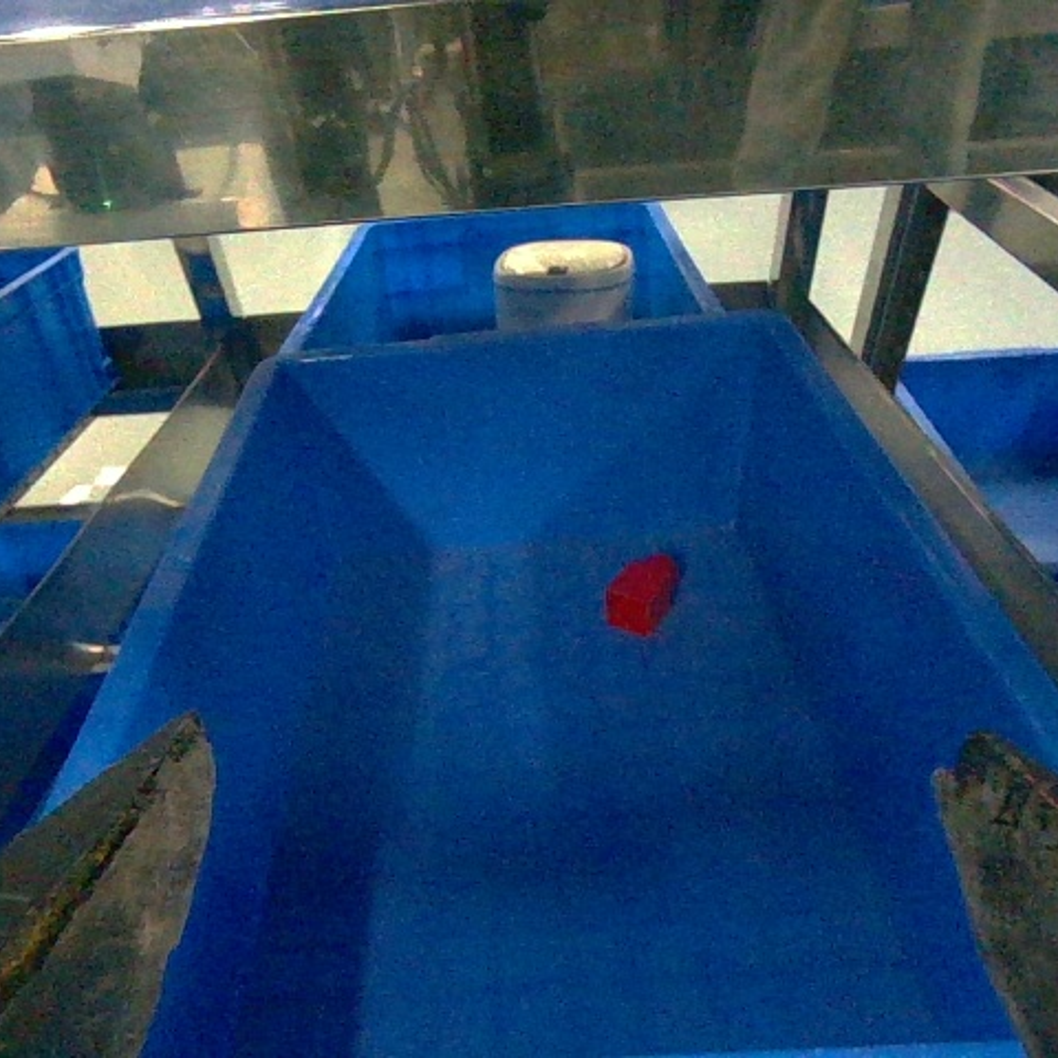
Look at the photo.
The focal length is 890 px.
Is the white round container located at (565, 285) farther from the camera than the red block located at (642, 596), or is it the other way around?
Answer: The white round container.
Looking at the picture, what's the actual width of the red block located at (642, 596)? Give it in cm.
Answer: Roughly 4.5 cm.
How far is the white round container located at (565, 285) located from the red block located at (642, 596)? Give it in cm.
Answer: Roughly 35.8 cm.
